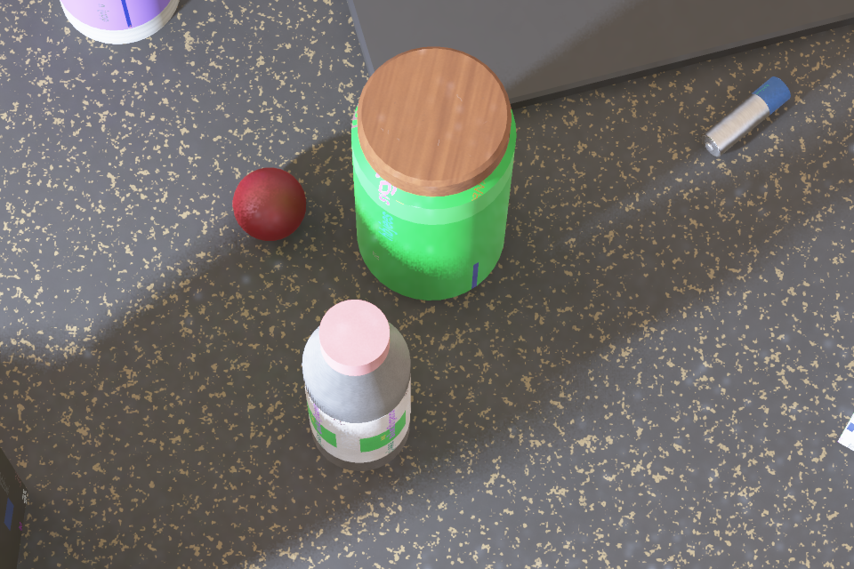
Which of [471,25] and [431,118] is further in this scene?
[471,25]

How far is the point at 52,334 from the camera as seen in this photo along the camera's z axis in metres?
1.036

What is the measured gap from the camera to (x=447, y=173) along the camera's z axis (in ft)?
2.999

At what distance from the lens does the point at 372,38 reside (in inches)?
42.57

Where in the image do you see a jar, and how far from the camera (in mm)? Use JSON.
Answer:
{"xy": [432, 172], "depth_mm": 914}

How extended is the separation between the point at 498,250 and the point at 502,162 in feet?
0.337

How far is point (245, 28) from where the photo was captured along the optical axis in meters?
1.096

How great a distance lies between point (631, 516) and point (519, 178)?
182mm

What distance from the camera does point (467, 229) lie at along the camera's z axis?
962mm

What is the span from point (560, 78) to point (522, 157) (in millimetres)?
45

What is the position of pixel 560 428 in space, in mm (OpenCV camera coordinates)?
(64, 70, 1021)

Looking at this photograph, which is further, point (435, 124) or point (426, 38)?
point (426, 38)

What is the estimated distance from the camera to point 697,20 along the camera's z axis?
1.087 metres

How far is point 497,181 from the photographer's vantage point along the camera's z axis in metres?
0.935

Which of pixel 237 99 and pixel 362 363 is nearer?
pixel 362 363

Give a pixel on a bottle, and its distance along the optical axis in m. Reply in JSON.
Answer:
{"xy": [358, 387], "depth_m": 0.914}

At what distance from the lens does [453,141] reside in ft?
3.016

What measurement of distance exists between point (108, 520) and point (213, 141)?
20.1 centimetres

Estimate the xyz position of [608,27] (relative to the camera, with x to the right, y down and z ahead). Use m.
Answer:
(0.093, -0.132, 1.085)
